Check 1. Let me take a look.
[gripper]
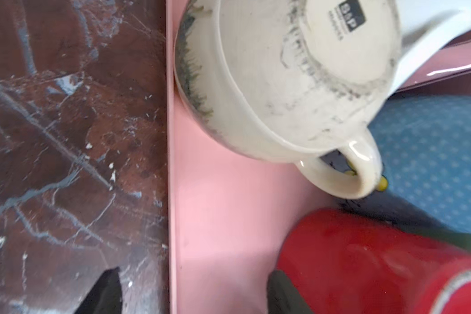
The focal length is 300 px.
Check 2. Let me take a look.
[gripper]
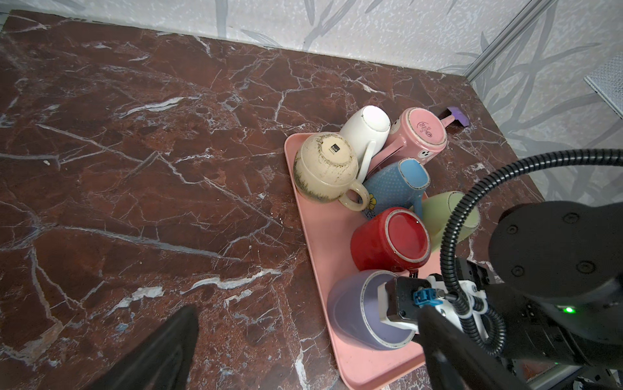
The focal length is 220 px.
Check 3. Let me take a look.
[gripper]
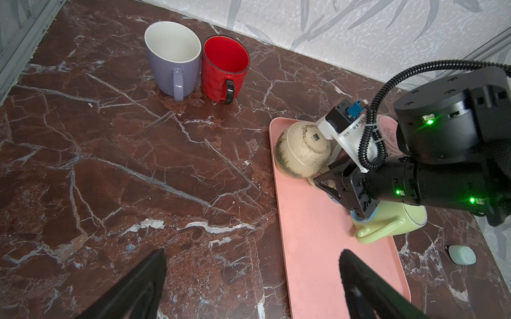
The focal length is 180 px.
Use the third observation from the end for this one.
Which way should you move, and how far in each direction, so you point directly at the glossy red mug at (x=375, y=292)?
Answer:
Needs 8.4 cm right and 4.3 cm down to point at the glossy red mug at (x=375, y=292).
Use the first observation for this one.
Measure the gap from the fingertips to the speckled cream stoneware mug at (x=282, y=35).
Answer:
8.3 cm from the fingertips.
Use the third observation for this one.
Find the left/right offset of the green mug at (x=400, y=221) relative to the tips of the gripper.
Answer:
Estimate: 25.3 cm right.
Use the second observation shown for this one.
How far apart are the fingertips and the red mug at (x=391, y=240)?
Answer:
Around 22.1 cm to the red mug at (x=391, y=240).
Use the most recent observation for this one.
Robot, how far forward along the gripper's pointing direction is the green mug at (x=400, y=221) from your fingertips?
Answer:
16.5 cm forward.
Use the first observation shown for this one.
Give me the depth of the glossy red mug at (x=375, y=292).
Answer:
Its depth is about 14.0 cm.
